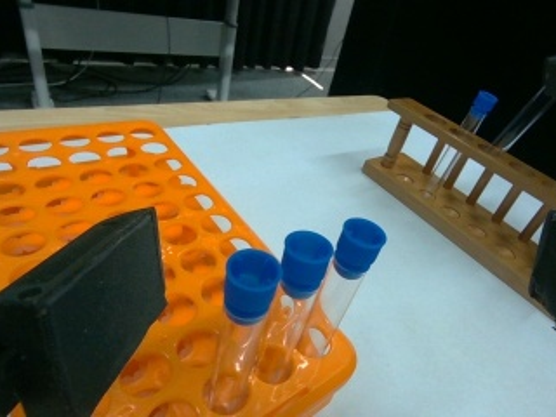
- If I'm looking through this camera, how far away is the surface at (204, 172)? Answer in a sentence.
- Along the camera's viewing axis, the surface at (204, 172) is 0.351m out.
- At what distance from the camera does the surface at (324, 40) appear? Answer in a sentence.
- By my estimate, the surface at (324, 40) is 2.538m from the camera.
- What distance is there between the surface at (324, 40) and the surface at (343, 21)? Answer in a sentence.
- The segment joining the surface at (324, 40) and the surface at (343, 21) has a length of 0.214m.
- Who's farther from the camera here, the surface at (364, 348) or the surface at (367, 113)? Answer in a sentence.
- Of the two, the surface at (364, 348) and the surface at (367, 113), the farther is the surface at (367, 113).
